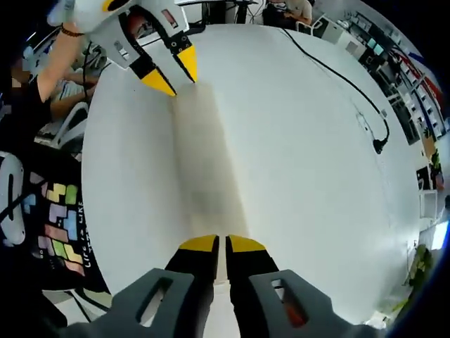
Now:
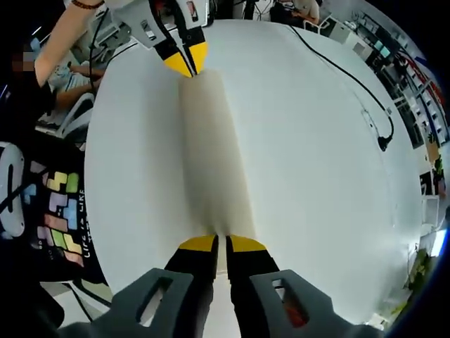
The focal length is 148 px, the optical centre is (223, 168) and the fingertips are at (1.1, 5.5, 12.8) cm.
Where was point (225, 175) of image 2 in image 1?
[217, 182]
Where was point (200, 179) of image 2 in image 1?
[194, 186]
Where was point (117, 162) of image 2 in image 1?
[113, 171]
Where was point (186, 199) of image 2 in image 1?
[181, 205]
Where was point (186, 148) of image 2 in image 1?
[179, 157]
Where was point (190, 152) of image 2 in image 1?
[183, 161]
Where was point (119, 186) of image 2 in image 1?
[116, 194]
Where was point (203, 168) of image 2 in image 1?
[196, 176]
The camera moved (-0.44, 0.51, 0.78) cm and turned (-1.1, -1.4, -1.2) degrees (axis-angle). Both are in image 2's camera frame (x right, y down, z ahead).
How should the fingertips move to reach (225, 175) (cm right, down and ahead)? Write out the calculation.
Match in image 1: (217, 182)
Lens distortion: small
Without the rotation = (217, 182) rotated by (1.1, 1.4, 1.2) degrees = (220, 179)
Parallax in x = 220 − 225 = -5 px, too small to triangulate
Depth by eye ≈ 13.4 cm
Right of the camera = (x − centre x) × depth ÷ focal length = (225 − 223) × 13.4 ÷ 148 = 0.2 cm
Down from the camera = (y − centre y) × depth ÷ focal length = (175 − 168) × 13.4 ÷ 148 = 0.6 cm
Offset = (right, down, depth) − fingertips = (0.2, 0.6, 13.4) − (1.1, 5.5, 12.8) = (-0.9, -4.9, 0.6) cm
Between the fingers? no
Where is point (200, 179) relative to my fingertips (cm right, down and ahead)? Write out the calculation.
Match in image 1: (194, 186)
Lens distortion: small
Without the rotation = (194, 186) rotated by (1.1, 1.4, 1.2) degrees = (197, 182)
Parallax in x = 197 − 200 = -3 px, too small to triangulate
Depth by eye ≈ 13.5 cm
Right of the camera = (x − centre x) × depth ÷ focal length = (200 − 223) × 13.5 ÷ 148 = -2.1 cm
Down from the camera = (y − centre y) × depth ÷ focal length = (179 − 168) × 13.5 ÷ 148 = 1.0 cm
Offset = (right, down, depth) − fingertips = (-2.1, 1.0, 13.5) − (1.1, 5.5, 12.8) = (-3.2, -4.5, 0.7) cm
Between the fingers? no
